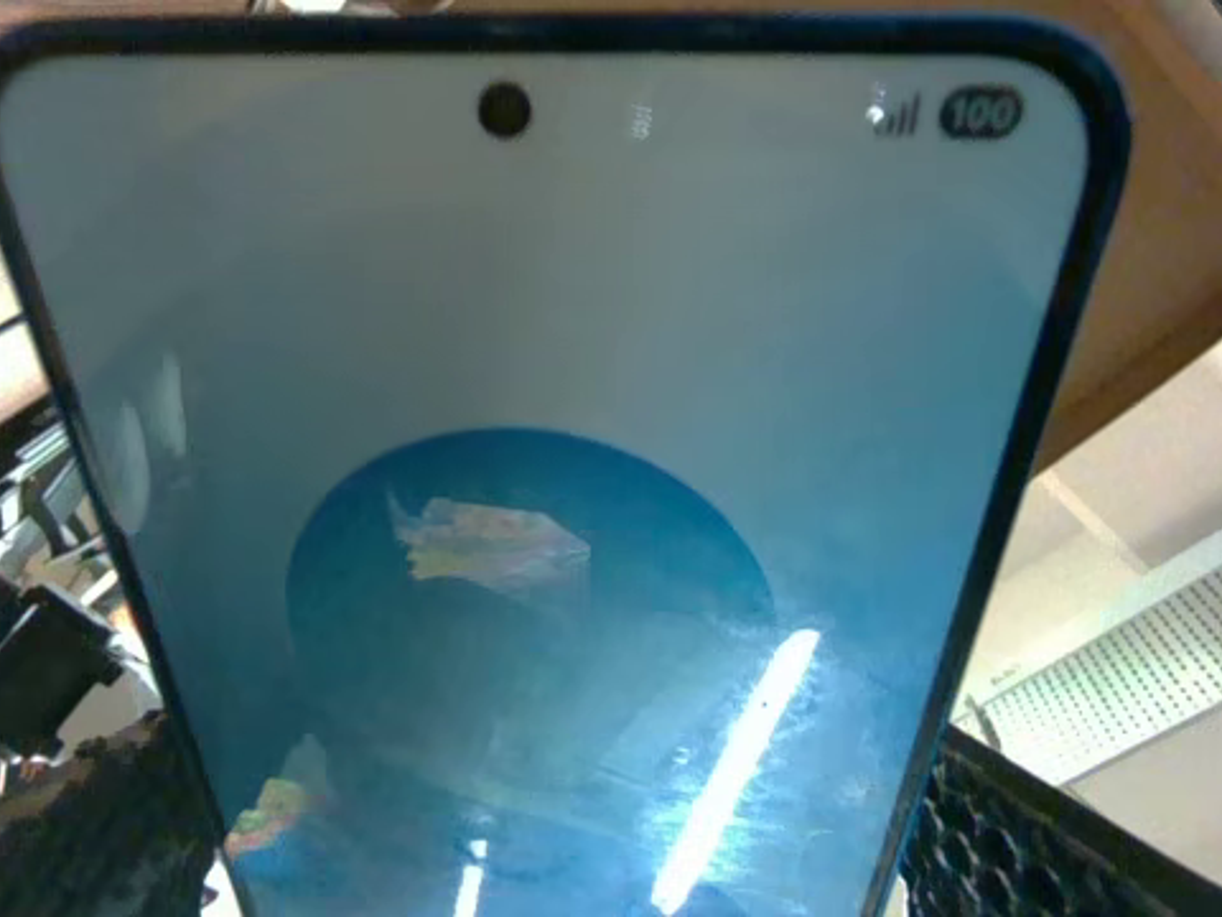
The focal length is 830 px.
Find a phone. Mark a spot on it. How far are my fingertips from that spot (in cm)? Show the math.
Where the fingertips would meet: pixel (563, 752), depth ≈ 9.5 cm
Phone: pixel (556, 314), depth ≈ 6.5 cm
Forward = object depth - fingertip depth = 6.5 - 9.5 = -3.0 cm
Right of the fingertips ≈ 0.0 cm
Down from the fingertips ≈ -4.5 cm
Straight-line distance = sqrt(forward^2 + right^2 + down^2) = sqrt((-3.0)^2 + 0.0^2 + (-4.5)^2) = 5.4 cm
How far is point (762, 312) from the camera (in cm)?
6.4
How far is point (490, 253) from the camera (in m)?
0.063
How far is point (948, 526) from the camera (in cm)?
7.2
